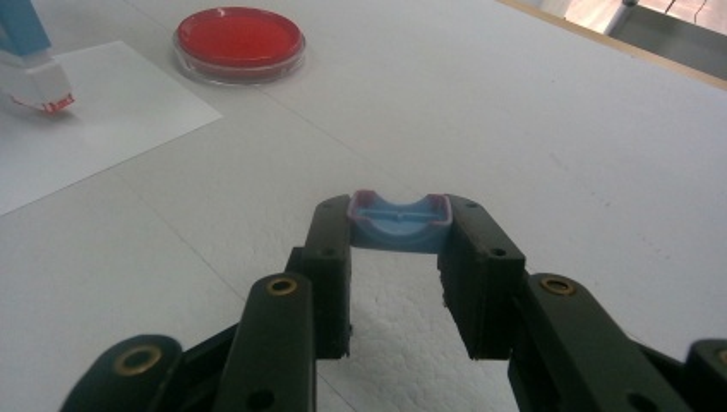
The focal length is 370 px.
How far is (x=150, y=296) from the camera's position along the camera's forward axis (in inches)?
5.08

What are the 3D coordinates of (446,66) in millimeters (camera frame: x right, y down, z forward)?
(61, -102, 272)

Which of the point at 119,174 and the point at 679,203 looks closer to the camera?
the point at 119,174

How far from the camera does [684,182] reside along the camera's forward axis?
21.8 cm

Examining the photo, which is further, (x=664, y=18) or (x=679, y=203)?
(x=664, y=18)

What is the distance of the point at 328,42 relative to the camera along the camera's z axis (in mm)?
273

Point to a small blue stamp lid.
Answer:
(398, 217)

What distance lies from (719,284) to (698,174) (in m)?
0.090

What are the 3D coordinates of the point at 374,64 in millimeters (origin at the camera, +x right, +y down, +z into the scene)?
(8, -99, 261)

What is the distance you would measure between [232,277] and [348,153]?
0.087 metres

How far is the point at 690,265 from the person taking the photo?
0.572ft

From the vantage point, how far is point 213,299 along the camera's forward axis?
0.431 feet

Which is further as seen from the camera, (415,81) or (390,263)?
(415,81)

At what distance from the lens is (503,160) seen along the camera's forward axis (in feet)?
0.682

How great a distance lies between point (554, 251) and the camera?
0.168 meters

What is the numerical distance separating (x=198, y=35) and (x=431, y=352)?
0.223m

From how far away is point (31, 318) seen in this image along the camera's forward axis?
0.119 m

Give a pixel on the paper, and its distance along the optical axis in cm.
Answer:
(110,112), 18.9 cm
